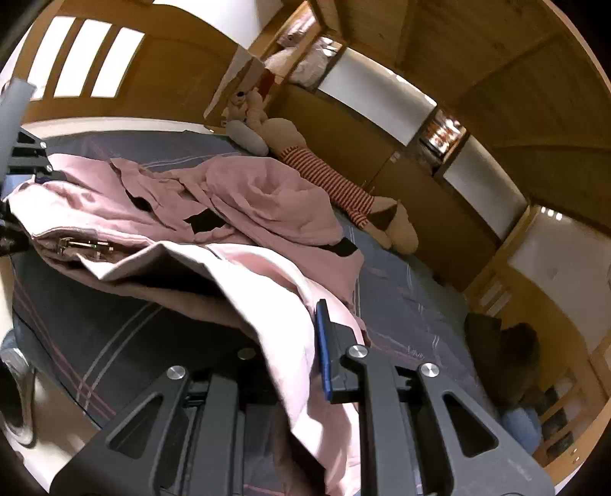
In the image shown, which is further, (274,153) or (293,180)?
(274,153)

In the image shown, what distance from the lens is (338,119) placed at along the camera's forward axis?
1272 mm

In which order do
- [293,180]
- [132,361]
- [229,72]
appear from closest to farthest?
[132,361] < [293,180] < [229,72]

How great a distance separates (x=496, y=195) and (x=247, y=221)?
1654 millimetres

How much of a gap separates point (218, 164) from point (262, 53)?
138.3 cm

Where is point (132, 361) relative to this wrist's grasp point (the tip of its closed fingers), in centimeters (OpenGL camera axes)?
(-17.0, -7.6, -3.8)

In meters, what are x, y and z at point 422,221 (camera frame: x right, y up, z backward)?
(0.754, 0.160, -1.354)

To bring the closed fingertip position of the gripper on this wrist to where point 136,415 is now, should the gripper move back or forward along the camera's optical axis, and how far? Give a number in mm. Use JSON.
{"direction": "back", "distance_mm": 88}

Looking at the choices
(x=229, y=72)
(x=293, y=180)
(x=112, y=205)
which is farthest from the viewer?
(x=229, y=72)

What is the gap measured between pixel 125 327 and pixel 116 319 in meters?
0.014

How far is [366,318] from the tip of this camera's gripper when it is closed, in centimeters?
41.1

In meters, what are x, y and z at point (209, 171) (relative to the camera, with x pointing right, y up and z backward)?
(-0.194, 0.156, -0.445)

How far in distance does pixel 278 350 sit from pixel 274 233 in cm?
37.5

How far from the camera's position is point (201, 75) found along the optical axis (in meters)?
0.704

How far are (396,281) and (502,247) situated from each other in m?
1.174

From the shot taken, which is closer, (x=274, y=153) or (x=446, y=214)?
(x=274, y=153)

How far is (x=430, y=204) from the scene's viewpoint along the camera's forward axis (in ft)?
4.295

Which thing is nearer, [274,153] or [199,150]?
[199,150]

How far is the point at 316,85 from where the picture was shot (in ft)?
4.167

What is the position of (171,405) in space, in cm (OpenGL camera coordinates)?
(-3.7, -4.5, -4.7)

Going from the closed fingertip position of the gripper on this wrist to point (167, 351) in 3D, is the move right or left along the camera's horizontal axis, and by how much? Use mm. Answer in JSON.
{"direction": "left", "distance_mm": 143}

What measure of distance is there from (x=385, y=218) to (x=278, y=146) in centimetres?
63.3

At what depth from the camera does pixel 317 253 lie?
0.462m

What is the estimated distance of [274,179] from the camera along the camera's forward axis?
1.531 ft

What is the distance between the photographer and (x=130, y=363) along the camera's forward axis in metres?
0.163

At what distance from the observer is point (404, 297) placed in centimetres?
71.5

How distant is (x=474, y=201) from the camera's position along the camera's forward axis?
1.247 m
